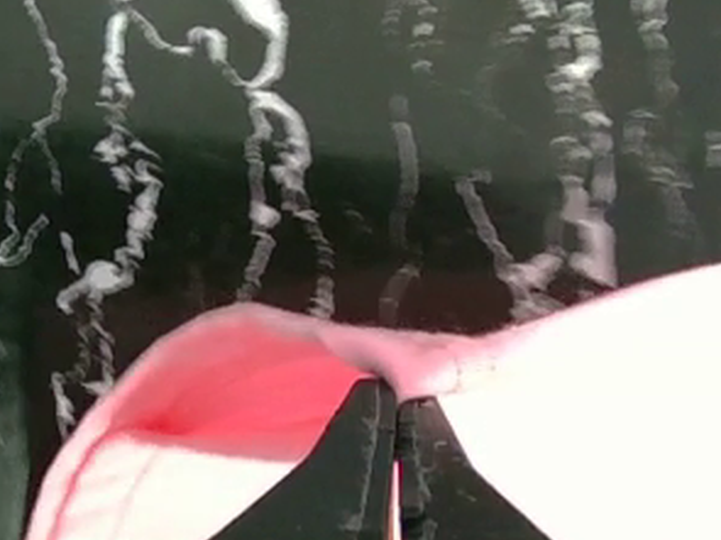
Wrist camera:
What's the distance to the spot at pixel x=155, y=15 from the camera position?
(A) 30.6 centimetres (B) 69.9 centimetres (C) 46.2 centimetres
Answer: (A)
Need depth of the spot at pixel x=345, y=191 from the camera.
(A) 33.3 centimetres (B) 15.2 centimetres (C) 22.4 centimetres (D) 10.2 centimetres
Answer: (A)
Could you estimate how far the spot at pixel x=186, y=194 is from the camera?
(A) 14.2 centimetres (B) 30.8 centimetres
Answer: (B)
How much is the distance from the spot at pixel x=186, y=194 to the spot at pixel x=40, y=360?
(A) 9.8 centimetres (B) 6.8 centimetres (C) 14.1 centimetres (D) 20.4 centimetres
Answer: (B)
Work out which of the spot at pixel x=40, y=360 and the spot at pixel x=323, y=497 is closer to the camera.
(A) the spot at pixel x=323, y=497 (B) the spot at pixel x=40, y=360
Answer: (A)
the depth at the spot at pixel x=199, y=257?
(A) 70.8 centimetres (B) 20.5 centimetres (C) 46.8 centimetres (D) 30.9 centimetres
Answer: (D)
